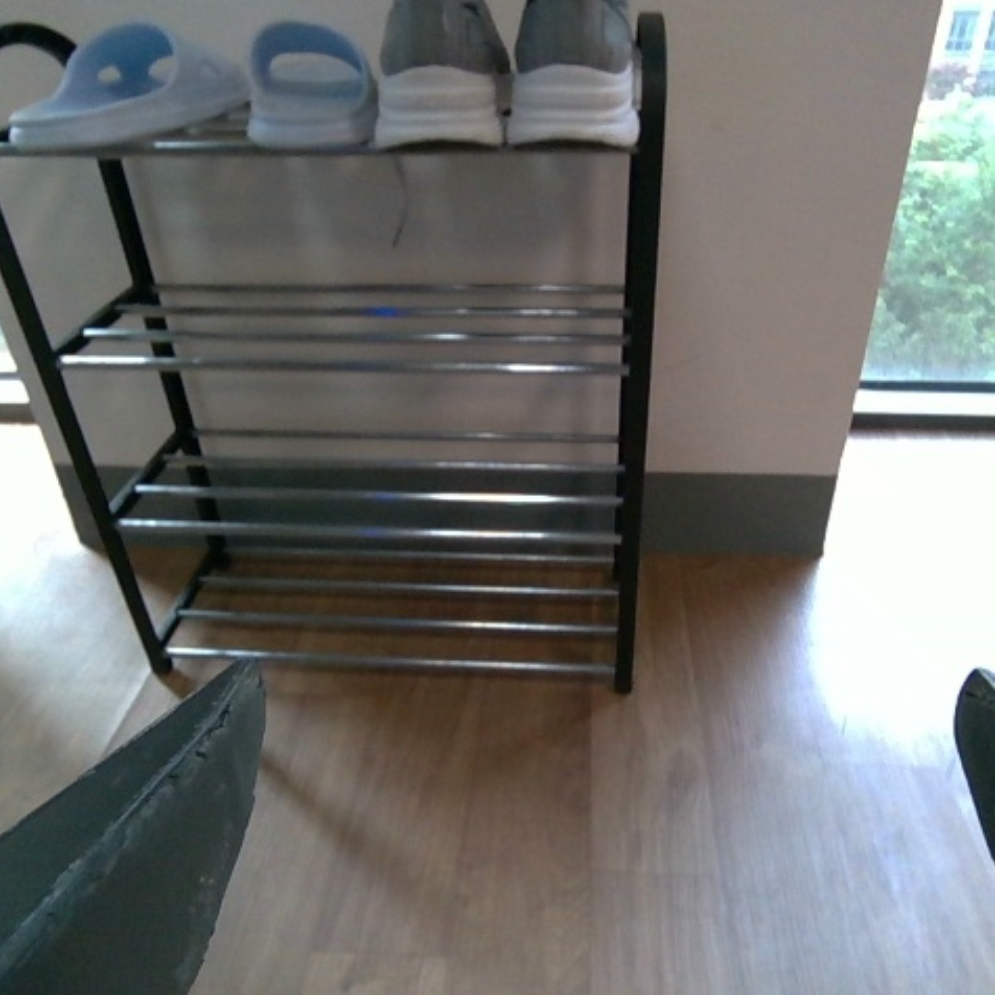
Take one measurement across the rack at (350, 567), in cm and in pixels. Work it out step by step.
True size ≈ 49.6 cm
Edge pixels: (30, 353), (651, 353)
Size in the image = 651 - 30 = 621 px
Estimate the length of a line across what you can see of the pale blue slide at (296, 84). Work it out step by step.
True size ≈ 8.1 cm
Edge pixels: (251, 84), (375, 84)
Size in the image = 375 - 251 = 124 px
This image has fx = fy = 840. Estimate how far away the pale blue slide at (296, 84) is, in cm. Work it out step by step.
Distance from the camera = focal length · true size / size in the image = 840 · 8.1 / 124 = 54.9 cm
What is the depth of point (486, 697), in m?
0.81
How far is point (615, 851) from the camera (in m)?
0.67
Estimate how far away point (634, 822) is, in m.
0.69
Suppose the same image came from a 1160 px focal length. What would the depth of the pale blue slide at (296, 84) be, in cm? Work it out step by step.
Distance from the camera = focal length · true size / size in the image = 1160 · 8.1 / 124 = 75.8 cm
